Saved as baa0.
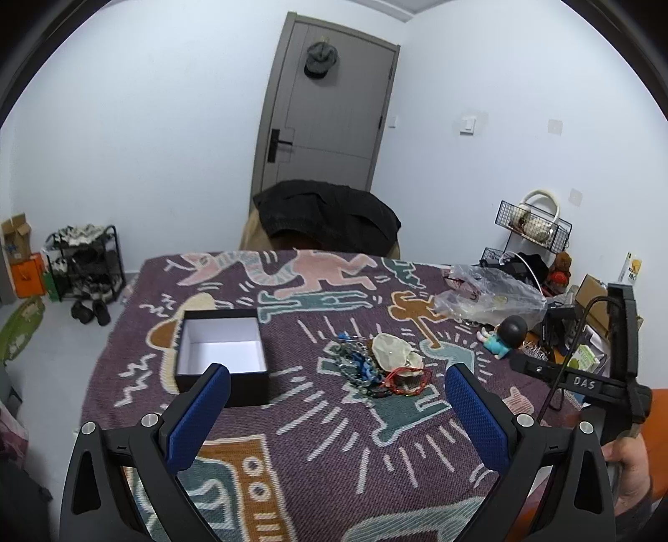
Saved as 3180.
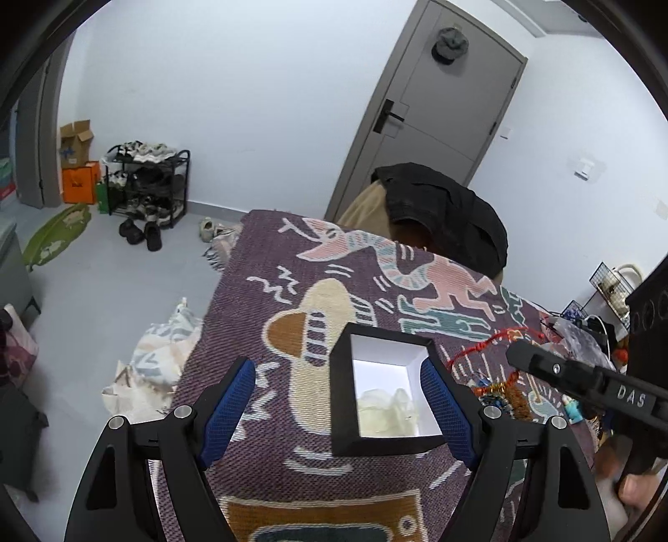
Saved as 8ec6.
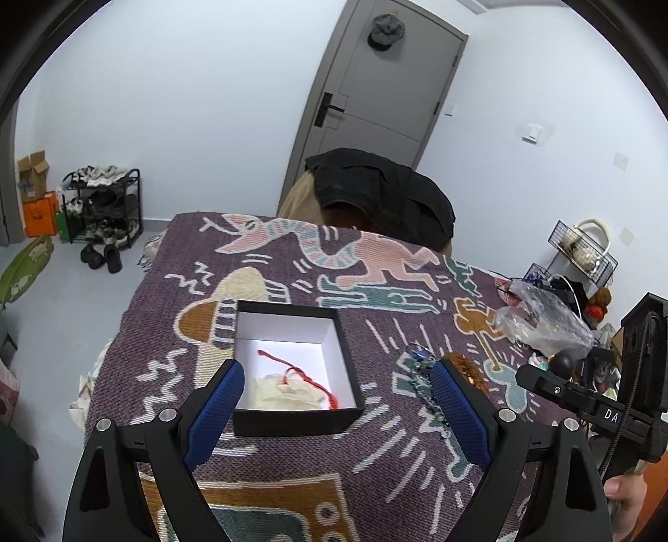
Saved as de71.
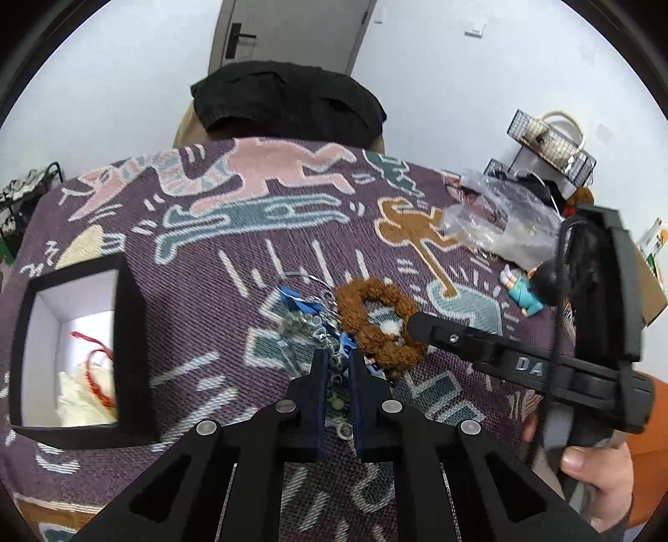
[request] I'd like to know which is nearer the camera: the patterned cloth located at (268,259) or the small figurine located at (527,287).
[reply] patterned cloth
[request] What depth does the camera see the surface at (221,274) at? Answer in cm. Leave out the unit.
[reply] 21.1
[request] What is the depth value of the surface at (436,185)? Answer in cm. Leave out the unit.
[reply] 46.9
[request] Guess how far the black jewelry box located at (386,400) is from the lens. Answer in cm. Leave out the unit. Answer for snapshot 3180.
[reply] 25.0
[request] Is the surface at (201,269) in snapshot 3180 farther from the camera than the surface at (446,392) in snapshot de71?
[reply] Yes
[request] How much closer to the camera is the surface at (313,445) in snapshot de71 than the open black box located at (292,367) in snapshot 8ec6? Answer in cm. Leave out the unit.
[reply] 19.2
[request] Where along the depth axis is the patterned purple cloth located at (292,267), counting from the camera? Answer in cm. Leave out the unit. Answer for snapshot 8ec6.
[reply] 40.8
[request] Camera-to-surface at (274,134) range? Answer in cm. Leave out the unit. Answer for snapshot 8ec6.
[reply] 134.7
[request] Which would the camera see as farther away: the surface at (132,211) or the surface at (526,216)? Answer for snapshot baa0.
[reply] surface at (132,211)
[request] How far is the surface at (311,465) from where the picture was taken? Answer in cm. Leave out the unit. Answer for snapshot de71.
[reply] 13.4
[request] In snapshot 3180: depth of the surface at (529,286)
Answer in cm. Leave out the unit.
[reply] 101.2
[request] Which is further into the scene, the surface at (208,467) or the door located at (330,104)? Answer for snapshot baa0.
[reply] door located at (330,104)
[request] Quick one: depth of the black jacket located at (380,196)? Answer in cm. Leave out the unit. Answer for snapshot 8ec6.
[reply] 68.3
